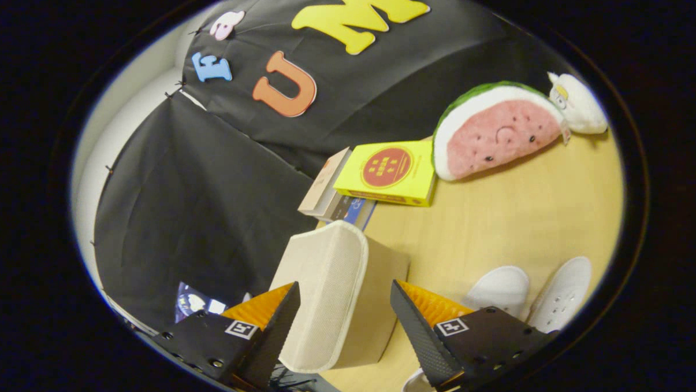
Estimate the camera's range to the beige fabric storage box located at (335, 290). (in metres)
0.183 metres.
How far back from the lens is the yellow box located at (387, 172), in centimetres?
42.4 centimetres.
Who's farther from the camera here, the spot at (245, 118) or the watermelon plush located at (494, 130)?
The spot at (245, 118).
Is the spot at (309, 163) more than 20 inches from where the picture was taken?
Yes.
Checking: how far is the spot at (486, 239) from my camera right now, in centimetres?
22.2 centimetres.
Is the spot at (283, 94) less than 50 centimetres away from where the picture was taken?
No.
